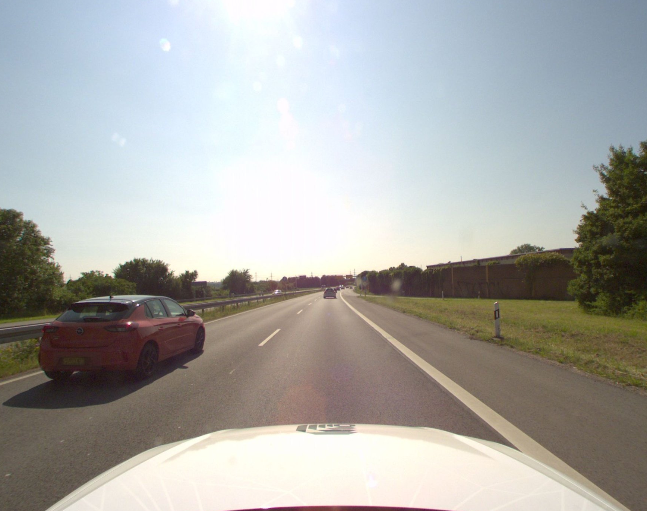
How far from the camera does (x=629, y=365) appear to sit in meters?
6.73

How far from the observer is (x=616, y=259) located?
22.1 meters

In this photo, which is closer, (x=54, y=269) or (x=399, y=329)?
(x=399, y=329)

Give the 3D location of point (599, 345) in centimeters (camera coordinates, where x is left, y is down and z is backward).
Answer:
(-719, 234, -932)

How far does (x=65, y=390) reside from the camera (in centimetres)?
421

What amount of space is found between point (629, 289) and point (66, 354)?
2681 centimetres

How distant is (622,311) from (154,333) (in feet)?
83.1

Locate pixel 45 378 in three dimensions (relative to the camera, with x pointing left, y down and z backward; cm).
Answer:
(325, 142, -409)

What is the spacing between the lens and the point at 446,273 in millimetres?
56016

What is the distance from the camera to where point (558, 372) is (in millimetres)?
6060

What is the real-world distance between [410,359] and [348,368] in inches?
60.2

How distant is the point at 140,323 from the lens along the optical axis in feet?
19.6

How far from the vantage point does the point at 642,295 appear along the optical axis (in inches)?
795

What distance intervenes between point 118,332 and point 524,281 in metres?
48.9

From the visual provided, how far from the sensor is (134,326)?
5776 mm

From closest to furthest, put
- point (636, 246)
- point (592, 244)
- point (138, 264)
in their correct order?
1. point (636, 246)
2. point (592, 244)
3. point (138, 264)

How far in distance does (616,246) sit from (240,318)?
22.4 meters

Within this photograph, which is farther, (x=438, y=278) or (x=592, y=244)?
(x=438, y=278)

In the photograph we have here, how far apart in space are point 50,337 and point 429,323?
13.0 meters

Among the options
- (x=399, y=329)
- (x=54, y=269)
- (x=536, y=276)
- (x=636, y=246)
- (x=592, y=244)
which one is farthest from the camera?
(x=536, y=276)

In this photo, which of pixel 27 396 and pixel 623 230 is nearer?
pixel 27 396

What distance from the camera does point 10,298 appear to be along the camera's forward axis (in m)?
28.9

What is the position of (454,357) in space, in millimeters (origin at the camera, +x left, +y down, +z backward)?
(-2783, 2158, -7562)
